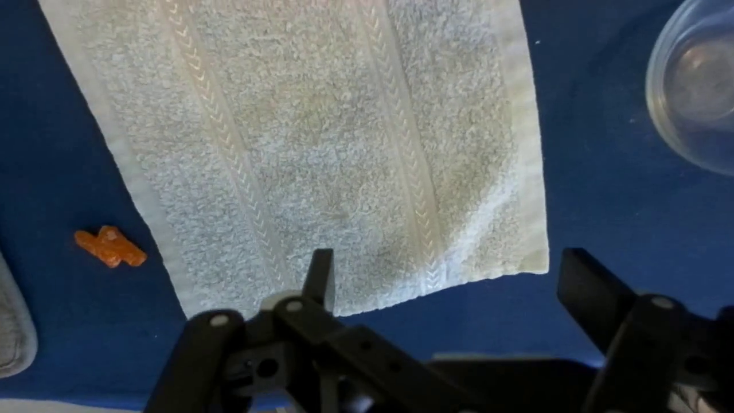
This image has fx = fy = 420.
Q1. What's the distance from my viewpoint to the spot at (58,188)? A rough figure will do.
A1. 0.25m from the camera.

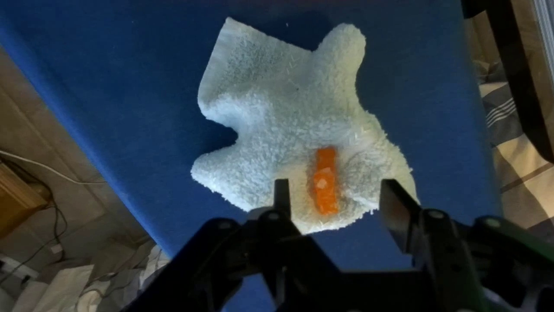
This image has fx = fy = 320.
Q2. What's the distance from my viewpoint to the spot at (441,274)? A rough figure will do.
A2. 0.08m from the camera.

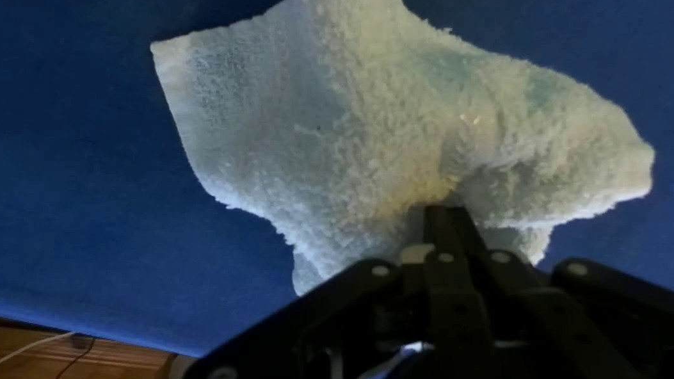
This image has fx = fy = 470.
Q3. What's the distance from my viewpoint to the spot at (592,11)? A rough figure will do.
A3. 0.24m from the camera.

